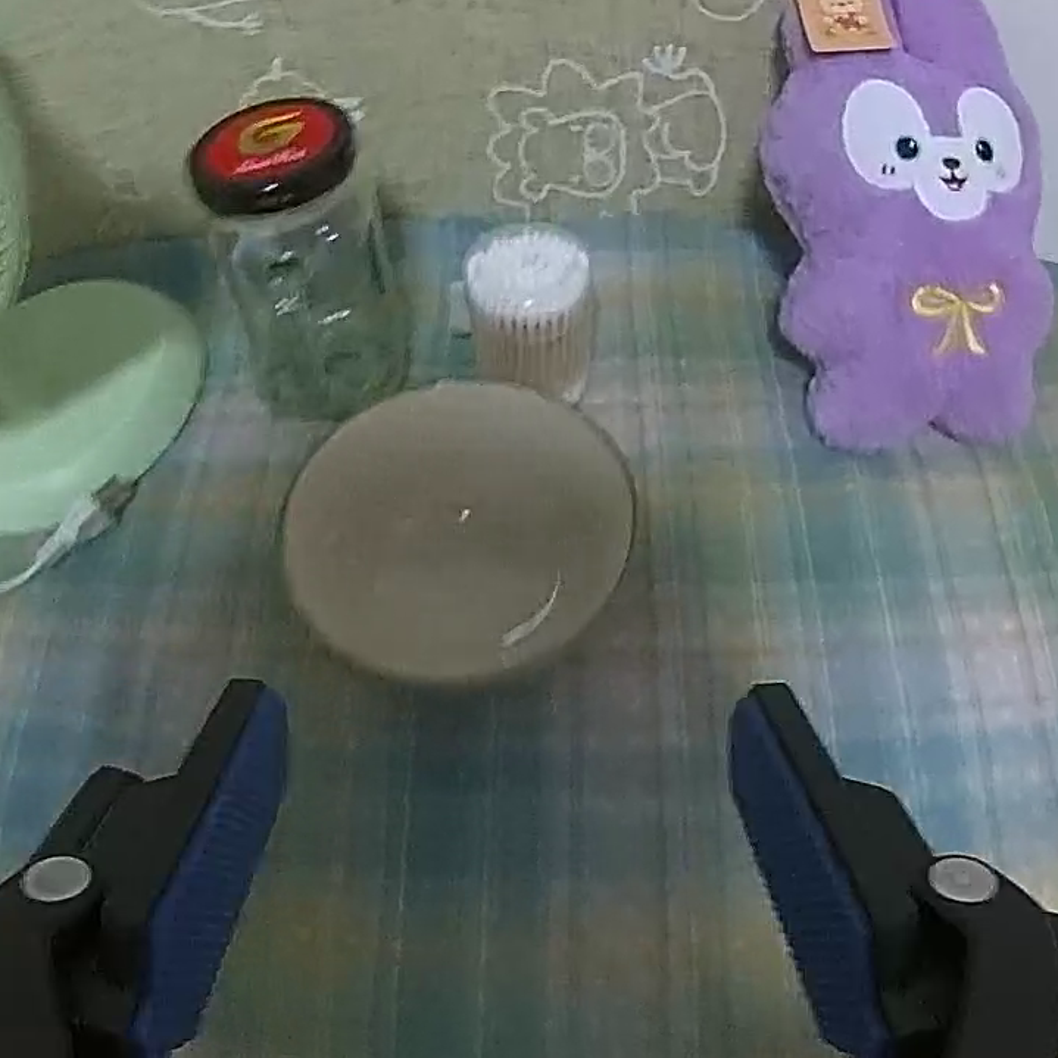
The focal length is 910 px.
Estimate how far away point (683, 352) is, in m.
0.45
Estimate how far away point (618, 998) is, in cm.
27.4
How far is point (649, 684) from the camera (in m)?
0.34
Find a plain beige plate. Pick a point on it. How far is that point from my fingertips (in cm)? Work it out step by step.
Where the fingertips would meet: at (513, 719), depth ≈ 12.9 cm
Plain beige plate: at (458, 527), depth ≈ 34.0 cm
Forward = object depth - fingertip depth = 34.0 - 12.9 = 21.1 cm
Right of the fingertips ≈ -1.9 cm
Down from the fingertips ≈ -1.5 cm
Straight-line distance = √(forward² + right² + down²) = √(21.1² + (-1.9)² + (-1.5)²) = 21.2 cm
